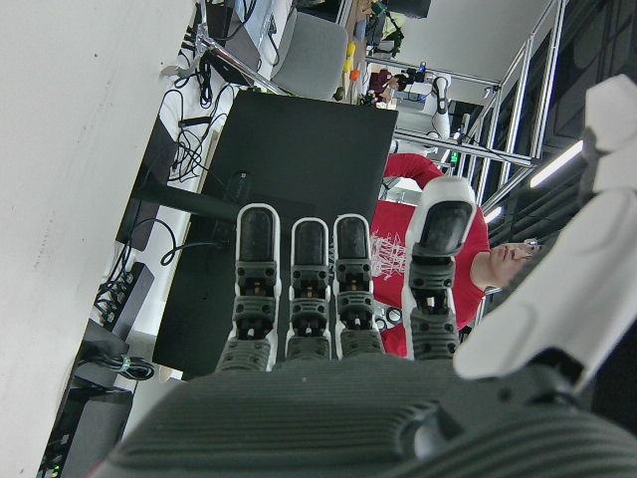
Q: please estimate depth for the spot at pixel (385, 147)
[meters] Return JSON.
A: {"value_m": 0.793}
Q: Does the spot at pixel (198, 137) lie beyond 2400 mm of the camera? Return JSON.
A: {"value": false}
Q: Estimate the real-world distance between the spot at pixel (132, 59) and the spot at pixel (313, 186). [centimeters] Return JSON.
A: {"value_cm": 33.7}
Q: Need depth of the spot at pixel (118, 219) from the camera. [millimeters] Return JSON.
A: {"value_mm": 650}
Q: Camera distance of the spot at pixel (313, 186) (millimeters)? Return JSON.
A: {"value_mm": 798}
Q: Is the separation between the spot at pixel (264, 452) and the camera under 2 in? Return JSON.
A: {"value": false}
